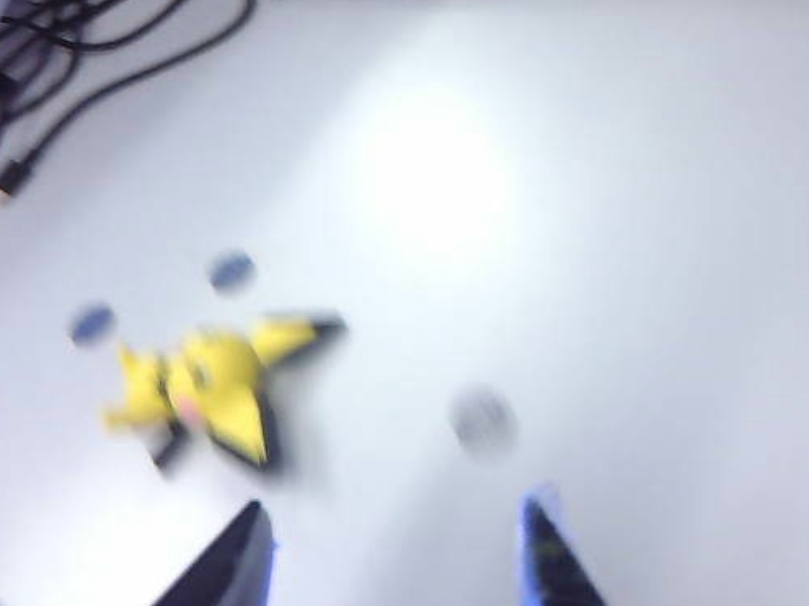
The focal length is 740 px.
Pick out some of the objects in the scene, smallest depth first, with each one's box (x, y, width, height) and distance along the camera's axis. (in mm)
silver coin: [450, 388, 67, 68], 238 mm
yellow pikachu toy: [104, 318, 239, 151], 244 mm
blue oval button: [209, 251, 45, 42], 304 mm
blue oval button: [70, 303, 46, 42], 307 mm

